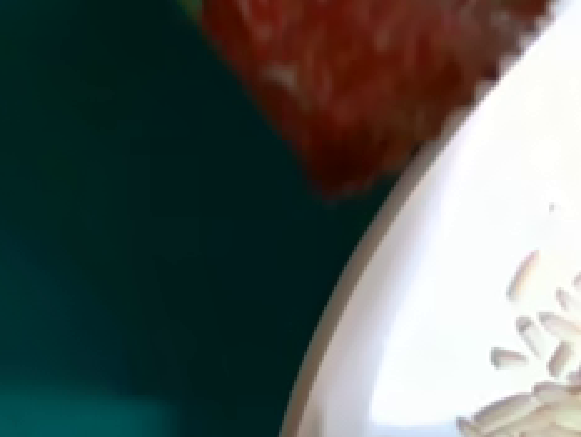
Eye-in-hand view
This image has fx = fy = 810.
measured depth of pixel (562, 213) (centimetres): 9.3
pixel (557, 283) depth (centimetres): 9.6
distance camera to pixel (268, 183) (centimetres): 10.0
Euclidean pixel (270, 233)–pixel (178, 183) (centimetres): 1.3
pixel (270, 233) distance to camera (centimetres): 10.2
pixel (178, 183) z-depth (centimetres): 9.9
